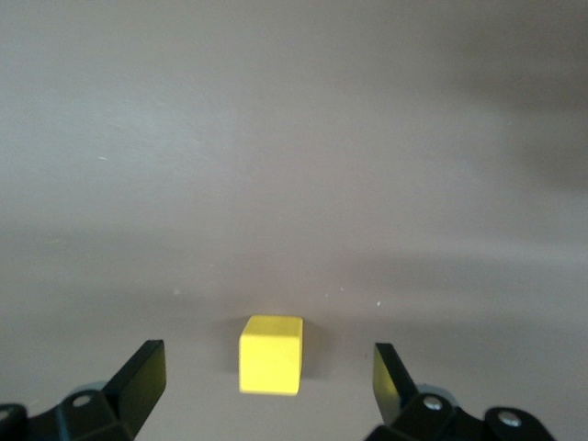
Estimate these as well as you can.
**Question:** Need depth of the yellow block from the camera. In cm, please. Round it. Reply in plain English.
**Answer:** That's 29 cm.

**Question:** Please check if the yellow block's width goes beyond 10 cm.
**Answer:** no

